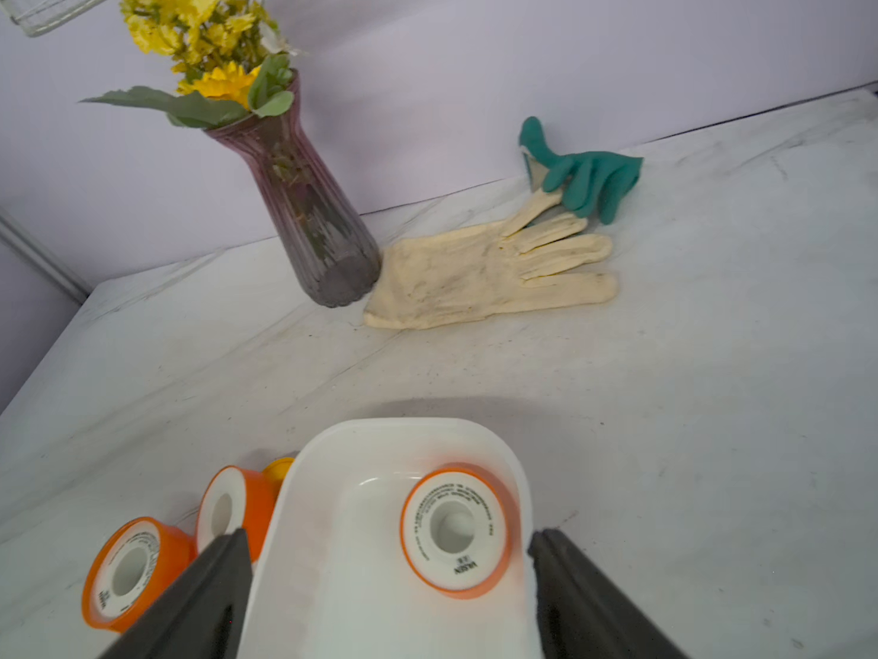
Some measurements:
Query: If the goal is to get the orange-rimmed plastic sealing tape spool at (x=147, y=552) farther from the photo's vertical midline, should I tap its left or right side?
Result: right
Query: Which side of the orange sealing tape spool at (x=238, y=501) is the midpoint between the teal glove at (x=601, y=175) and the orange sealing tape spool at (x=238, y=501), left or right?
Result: right
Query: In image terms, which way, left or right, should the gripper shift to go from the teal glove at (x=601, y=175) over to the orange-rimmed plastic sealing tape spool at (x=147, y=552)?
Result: left
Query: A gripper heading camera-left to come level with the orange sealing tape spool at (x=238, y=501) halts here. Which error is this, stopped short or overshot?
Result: stopped short
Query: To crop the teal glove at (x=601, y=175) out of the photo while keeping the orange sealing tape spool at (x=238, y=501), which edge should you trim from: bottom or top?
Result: top
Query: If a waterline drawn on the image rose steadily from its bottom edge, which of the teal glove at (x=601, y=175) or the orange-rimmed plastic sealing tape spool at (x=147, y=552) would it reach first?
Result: the orange-rimmed plastic sealing tape spool
